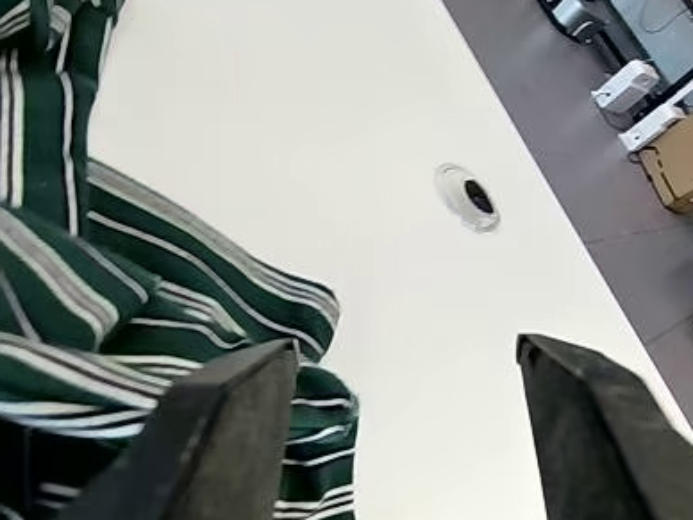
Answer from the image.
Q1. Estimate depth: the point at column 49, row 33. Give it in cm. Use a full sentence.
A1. The distance between the lens and the point at column 49, row 33 is 23.0 centimetres.

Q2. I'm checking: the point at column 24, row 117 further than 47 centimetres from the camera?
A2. no

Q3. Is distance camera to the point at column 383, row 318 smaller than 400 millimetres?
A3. yes

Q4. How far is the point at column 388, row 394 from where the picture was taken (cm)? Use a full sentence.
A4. The range from the camera to the point at column 388, row 394 is 24.7 centimetres.

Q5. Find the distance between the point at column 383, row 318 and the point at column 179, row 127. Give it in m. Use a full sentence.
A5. Going straight from the point at column 383, row 318 to the point at column 179, row 127 covers 0.129 metres.

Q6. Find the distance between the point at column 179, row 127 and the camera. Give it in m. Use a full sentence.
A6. From where the picture was taken, the point at column 179, row 127 is about 0.265 metres away.

